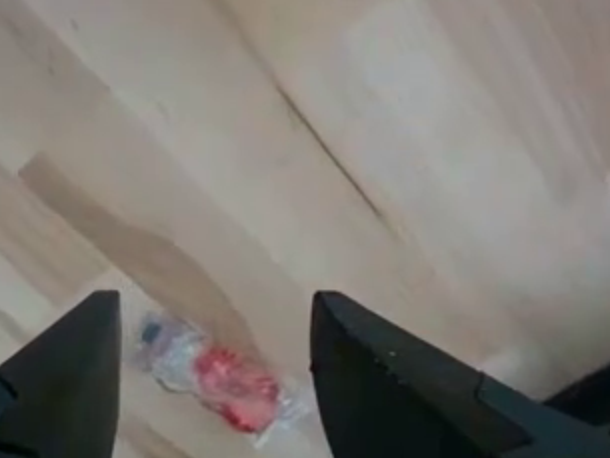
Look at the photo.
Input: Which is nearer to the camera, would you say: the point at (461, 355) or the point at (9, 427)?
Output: The point at (9, 427)
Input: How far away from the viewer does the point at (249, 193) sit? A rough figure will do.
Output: 221 mm
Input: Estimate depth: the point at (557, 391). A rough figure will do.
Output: 292 mm
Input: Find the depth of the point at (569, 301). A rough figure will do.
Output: 270 mm
